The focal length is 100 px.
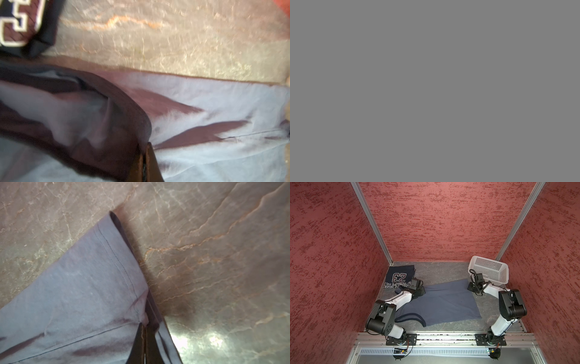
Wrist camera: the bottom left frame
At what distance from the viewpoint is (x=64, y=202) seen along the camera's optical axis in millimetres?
148

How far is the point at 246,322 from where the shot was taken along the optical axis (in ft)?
0.288

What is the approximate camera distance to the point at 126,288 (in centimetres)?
11.6

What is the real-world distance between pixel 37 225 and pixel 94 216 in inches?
4.72

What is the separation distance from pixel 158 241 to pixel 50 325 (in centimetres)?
18.6

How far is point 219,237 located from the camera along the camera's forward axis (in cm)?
9.2

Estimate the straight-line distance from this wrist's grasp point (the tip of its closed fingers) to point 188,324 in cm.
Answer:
4.8

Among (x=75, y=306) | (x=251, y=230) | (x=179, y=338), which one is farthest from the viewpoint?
(x=75, y=306)

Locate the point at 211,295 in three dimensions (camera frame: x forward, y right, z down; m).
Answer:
(0.095, 0.064, 0.022)

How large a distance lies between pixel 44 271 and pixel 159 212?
0.598 feet

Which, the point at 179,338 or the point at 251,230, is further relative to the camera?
the point at 179,338

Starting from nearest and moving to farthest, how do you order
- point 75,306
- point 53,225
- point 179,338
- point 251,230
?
point 251,230 < point 179,338 < point 75,306 < point 53,225

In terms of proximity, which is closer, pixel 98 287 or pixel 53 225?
pixel 98 287

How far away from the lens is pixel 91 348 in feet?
0.425

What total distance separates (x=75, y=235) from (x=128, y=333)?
14.1cm

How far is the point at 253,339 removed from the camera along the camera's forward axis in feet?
0.284

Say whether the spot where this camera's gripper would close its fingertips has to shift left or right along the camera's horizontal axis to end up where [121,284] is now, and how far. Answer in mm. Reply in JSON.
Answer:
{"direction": "left", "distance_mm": 24}

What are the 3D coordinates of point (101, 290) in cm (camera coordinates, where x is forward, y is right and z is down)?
(12.1, -4.9, 2.2)

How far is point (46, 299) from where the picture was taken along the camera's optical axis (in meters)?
0.150

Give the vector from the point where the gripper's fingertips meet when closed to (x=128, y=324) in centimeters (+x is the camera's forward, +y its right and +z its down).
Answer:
(2.4, -1.6, 0.7)

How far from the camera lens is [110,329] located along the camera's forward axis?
122mm

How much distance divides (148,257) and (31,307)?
0.205m

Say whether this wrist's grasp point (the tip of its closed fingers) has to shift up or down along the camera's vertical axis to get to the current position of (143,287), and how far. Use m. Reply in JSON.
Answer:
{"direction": "up", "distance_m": 0.033}

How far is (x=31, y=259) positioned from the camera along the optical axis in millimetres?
177

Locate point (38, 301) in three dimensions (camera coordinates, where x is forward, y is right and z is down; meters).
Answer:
(0.157, -0.161, 0.044)

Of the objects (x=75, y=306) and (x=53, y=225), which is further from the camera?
(x=53, y=225)

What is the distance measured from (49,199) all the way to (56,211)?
0.024 metres
